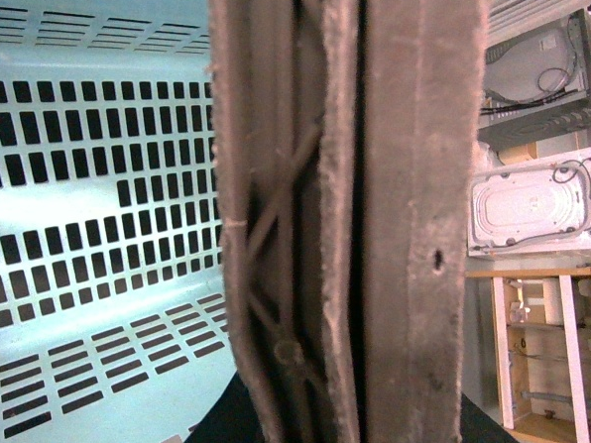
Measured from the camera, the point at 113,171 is 291 millimeters away.
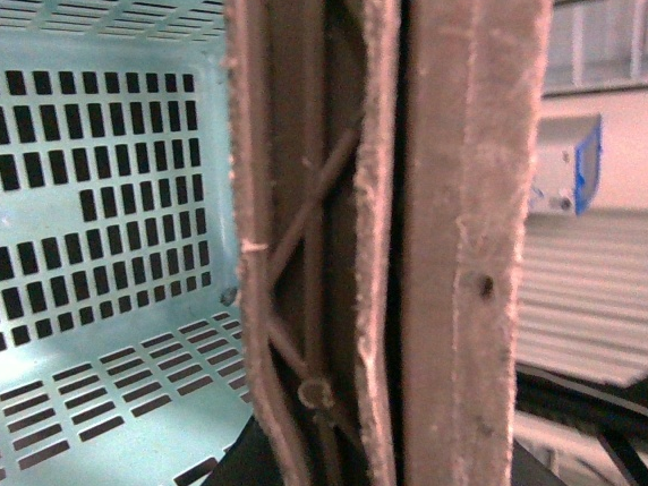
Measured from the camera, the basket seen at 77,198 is 147 millimeters away.
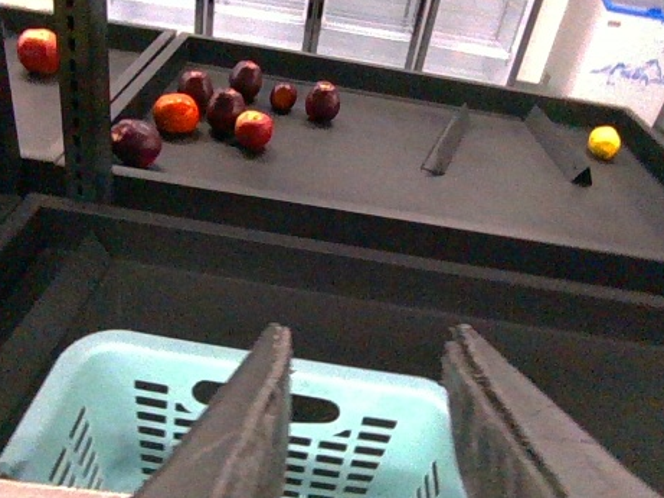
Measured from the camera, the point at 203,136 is 1112 millimeters away.
